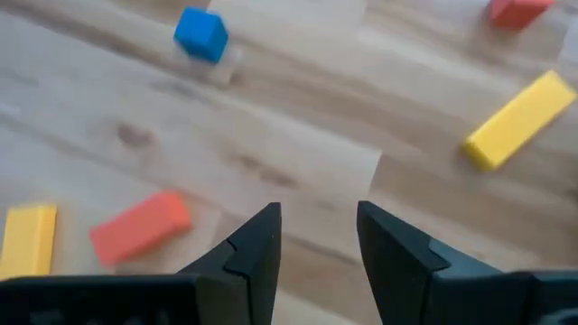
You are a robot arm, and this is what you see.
Prompt: Hey, is the red-orange cube seen at (147,224) at most 0.06 meters away from the gripper's fingertips if you measure in a straight line?
Response: no

Prompt: The red-orange cube seen at (147,224) is the destination. Which way should the yellow block seen at (545,98) be pushed: left or right?
Response: left

Prompt: With the red-orange cube seen at (147,224) as the fixed target, is the yellow block seen at (545,98) moved down or up in the image?
Response: down

